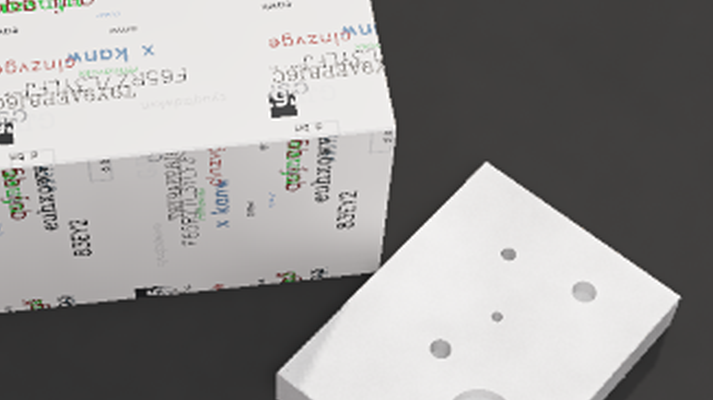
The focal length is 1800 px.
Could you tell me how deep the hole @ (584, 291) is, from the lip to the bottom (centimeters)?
about 0.7 centimeters
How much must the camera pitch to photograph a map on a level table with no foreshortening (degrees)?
about 33°
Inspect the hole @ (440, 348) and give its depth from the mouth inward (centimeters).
about 0.9 centimeters
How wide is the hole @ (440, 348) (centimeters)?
about 0.8 centimeters
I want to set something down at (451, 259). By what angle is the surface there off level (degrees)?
about 0°
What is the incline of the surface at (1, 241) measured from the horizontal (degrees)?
about 90°
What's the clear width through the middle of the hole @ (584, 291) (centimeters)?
about 0.9 centimeters
